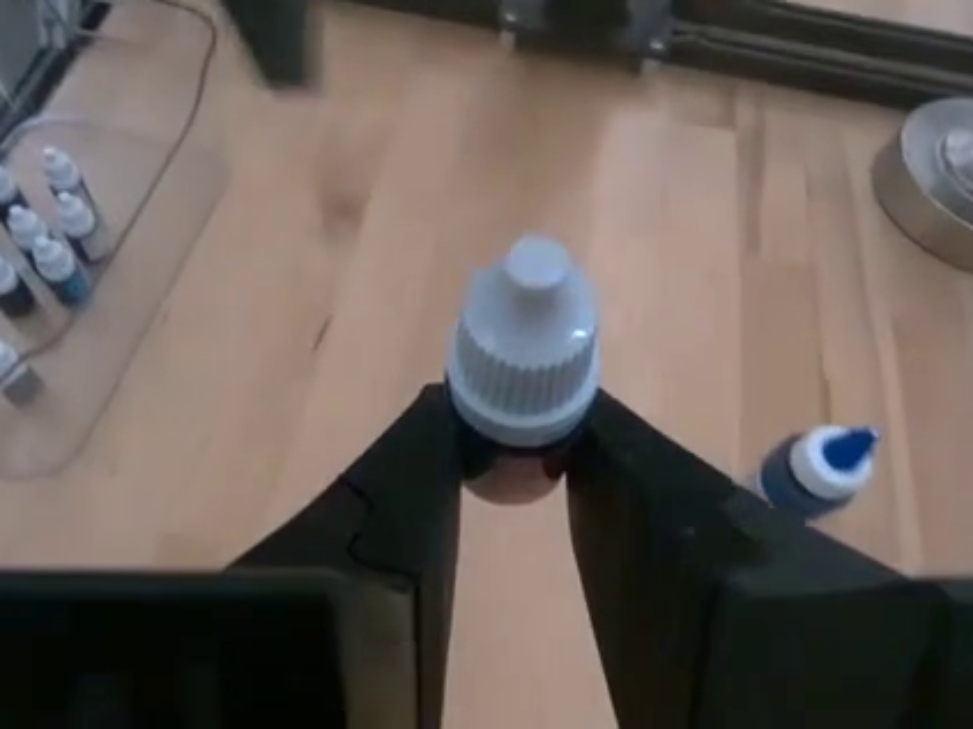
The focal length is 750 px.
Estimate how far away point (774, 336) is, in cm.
44.2
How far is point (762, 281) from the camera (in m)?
0.462
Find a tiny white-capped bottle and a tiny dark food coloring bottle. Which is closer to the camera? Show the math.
Tiny white-capped bottle: pixel (5, 369), depth ≈ 36.3 cm
Tiny dark food coloring bottle: pixel (817, 465), depth ≈ 30.1 cm
Depths: 30.1 < 36.3
Closer: tiny dark food coloring bottle
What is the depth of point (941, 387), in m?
0.430
